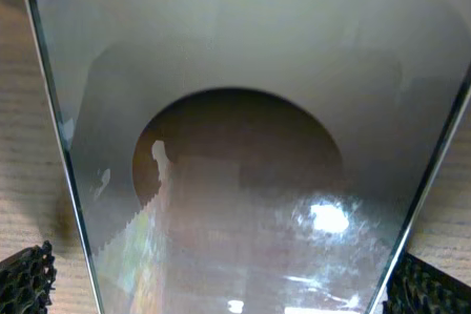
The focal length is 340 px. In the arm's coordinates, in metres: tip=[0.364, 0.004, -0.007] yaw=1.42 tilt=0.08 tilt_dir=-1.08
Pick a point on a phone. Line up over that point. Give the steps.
Phone: pixel (262, 80)
Going straight down, the gripper lands at: (223, 266)
Error right in the picture ≈ 0.008 m
Error up in the picture ≈ 0.055 m
Picture right, in the arm's axes = (cos(yaw), sin(yaw)) = (cos(1.42), sin(1.42)) = (0.150, 0.989)
Picture up, in the arm's axes = (-sin(yaw), cos(yaw)) = (-0.989, 0.150)
Move = error right × picture right + error up × picture up = 0.008 × (0.150, 0.989) + 0.055 × (-0.989, 0.150) = (-0.053, 0.016) m
New position = tip + move = (0.364, 0.004) + (-0.053, 0.016) = (0.311, 0.020) m
Distance to move = √((-0.053)² + 0.016²) = 0.055 m
Lined up to begin with (within 0.02 m)? 0.055 ≥ 0.02, so no
